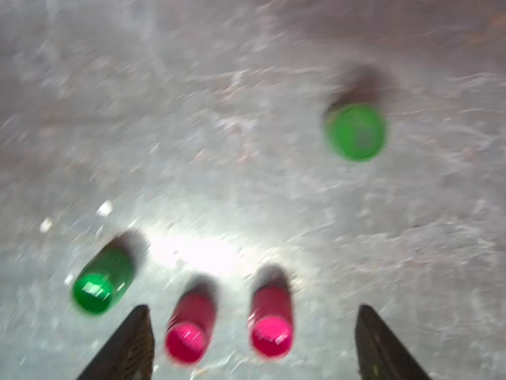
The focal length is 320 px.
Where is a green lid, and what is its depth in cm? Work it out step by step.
Position in the image: (356, 130)
Opposite edges: (343, 106), (371, 158)
Size in the image = sqrt((371 - 343)^2 + (158 - 106)^2) = 59 px
Real size: about 3.4 cm
Depth = focal length * real size / size in the image = 320 * 3.4 / 59 = 18.4 cm
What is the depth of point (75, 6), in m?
0.224
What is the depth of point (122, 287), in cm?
23.0
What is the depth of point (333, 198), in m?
0.234
